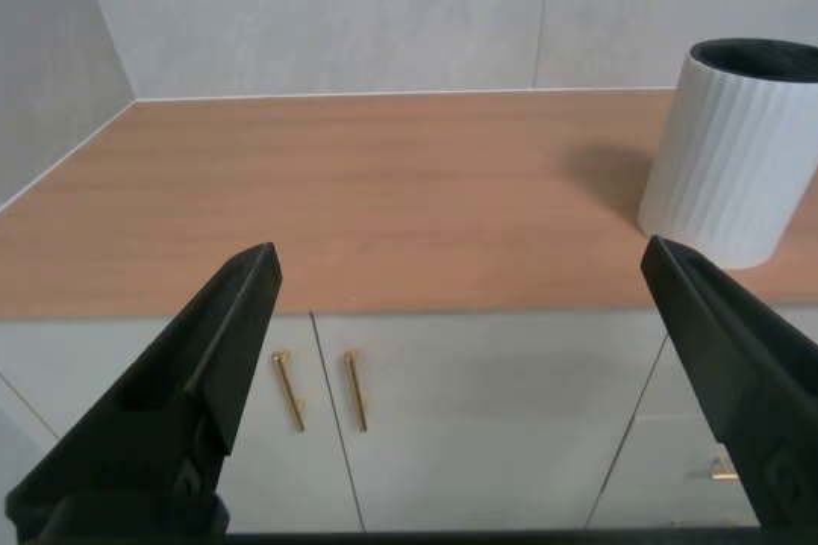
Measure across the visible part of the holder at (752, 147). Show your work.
Real size ≈ 13.9 cm
Endpoints: (670, 112), (812, 173)
Size in the image = √((812 − 670)² + (173 − 112)²) = 155 px
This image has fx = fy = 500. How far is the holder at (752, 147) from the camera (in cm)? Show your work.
Distance from the camera = focal length × real size / size in the image = 500 × 13.9 / 155 = 44.8 cm
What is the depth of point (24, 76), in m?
0.696
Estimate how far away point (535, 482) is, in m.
0.805
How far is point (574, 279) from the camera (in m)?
0.513
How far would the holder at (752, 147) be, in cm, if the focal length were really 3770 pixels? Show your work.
Distance from the camera = focal length × real size / size in the image = 3770 × 13.9 / 155 = 338.1 cm
